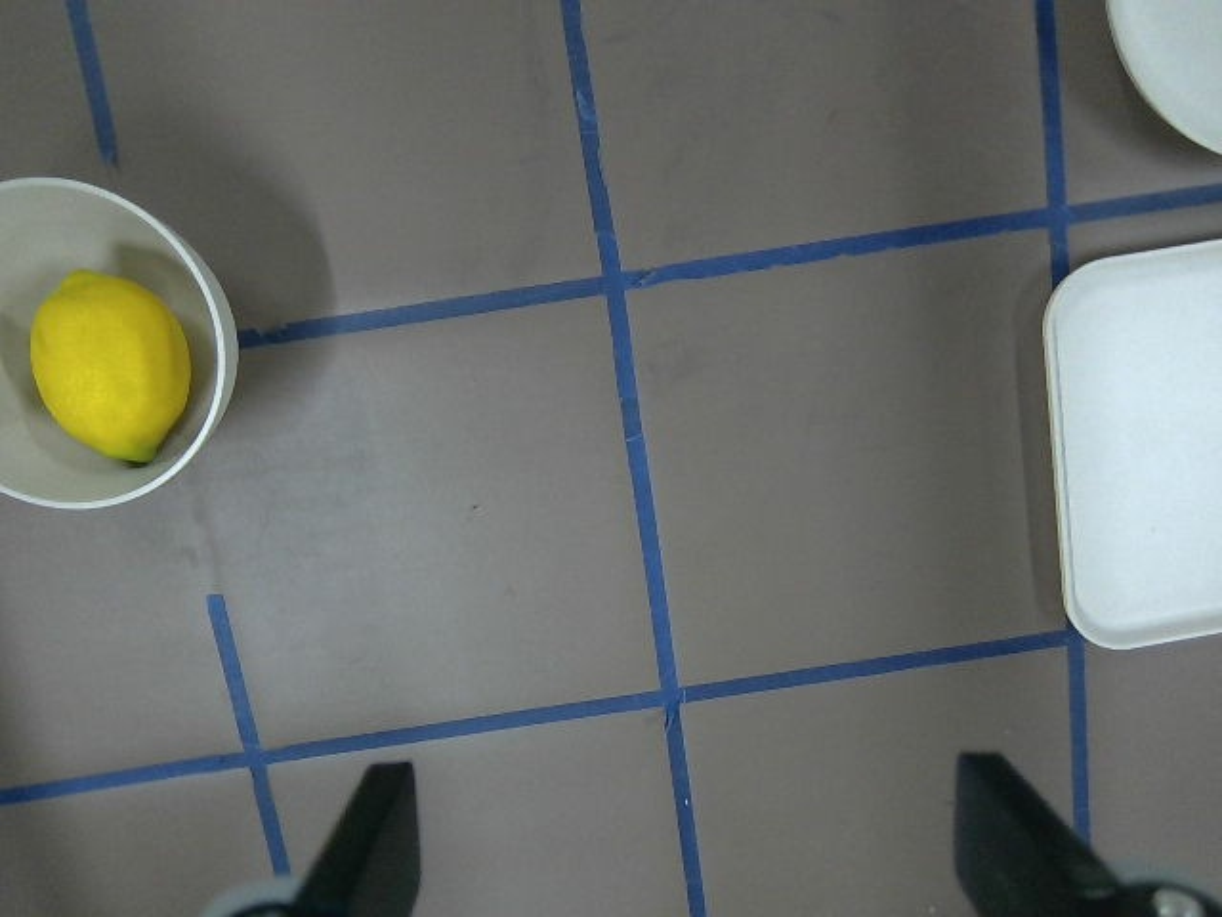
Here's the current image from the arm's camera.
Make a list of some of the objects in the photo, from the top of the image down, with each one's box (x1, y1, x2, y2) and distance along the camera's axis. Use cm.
1. white bowl: [0, 178, 239, 508]; 42.9 cm
2. white rectangular tray: [1044, 241, 1222, 648]; 48.3 cm
3. yellow lemon: [31, 269, 191, 462]; 41.2 cm

